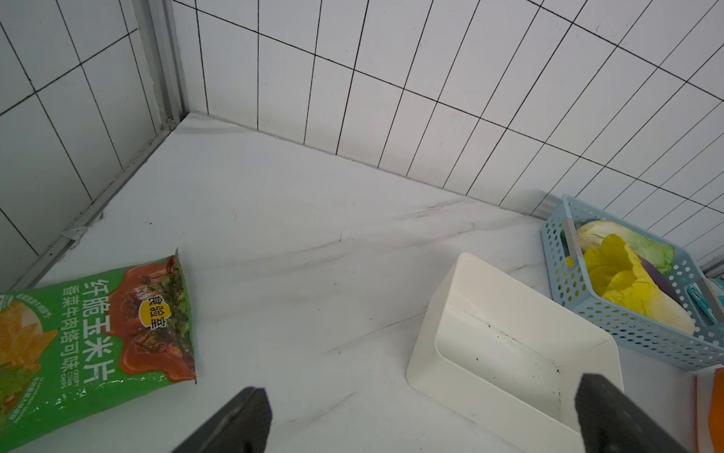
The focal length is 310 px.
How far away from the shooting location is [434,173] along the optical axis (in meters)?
0.57

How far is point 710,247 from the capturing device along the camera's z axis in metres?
0.62

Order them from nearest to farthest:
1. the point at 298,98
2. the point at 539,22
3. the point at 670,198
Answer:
the point at 539,22 < the point at 298,98 < the point at 670,198

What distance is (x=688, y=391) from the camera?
0.42m

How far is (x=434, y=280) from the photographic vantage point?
43.3 cm

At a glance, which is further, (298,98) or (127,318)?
(298,98)

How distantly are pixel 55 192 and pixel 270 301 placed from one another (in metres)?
0.25

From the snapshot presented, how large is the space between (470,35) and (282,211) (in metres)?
0.35

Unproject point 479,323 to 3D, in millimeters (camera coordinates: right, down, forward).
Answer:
(165, 126, 409)

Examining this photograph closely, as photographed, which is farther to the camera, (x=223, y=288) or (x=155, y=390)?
(x=223, y=288)

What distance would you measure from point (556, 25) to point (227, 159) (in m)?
0.49

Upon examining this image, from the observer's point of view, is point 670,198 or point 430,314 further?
point 670,198

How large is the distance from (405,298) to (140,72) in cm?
45.5

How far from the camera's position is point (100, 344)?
0.28m

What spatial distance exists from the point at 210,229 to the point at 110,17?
25.1 cm

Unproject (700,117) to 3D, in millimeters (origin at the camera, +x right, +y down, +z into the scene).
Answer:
(555, -169, 429)

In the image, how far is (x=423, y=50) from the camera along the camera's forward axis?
429mm

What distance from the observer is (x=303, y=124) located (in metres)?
0.54

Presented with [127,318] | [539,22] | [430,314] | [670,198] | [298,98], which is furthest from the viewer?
[670,198]

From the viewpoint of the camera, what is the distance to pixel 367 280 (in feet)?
1.34

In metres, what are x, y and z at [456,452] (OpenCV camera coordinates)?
(0.100, 0.220, 0.312)

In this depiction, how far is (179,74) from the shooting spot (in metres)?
0.49

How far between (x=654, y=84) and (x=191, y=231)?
0.67m
